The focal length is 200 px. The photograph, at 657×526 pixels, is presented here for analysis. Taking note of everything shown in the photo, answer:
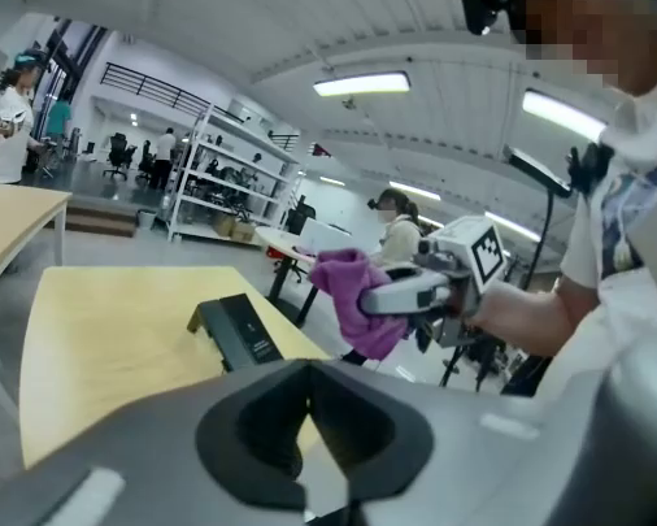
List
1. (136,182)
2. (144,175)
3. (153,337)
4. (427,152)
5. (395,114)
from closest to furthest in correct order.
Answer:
(153,337)
(395,114)
(427,152)
(136,182)
(144,175)

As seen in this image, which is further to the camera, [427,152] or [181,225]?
[427,152]

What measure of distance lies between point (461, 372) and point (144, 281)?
3.749m

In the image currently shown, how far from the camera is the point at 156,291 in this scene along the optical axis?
39.0 cm

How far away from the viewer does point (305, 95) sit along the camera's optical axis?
264.8 centimetres

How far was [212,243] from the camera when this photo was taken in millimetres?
2864

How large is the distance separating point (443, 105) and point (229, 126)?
2.833 meters

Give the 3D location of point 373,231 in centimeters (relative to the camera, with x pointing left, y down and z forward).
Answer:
(-113.7, -78.6, 493.5)

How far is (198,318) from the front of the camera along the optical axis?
33.0 centimetres

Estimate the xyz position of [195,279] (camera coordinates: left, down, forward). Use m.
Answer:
(0.412, 0.053, 0.527)

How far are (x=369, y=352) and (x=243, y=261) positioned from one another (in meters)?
2.928

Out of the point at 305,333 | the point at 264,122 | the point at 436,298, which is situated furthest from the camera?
the point at 264,122

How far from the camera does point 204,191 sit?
245.2cm

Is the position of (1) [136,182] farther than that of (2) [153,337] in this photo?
Yes

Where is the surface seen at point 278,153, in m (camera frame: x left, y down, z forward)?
(0.867, -1.992, 3.221)

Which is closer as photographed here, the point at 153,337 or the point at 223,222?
the point at 153,337

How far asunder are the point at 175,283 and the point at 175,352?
0.252 m

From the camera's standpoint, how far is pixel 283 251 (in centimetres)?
134.3

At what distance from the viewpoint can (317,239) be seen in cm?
151.2

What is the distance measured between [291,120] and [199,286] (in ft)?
14.406

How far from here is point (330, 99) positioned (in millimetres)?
2588

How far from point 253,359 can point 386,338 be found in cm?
24.7

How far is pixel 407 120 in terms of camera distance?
2.432 meters
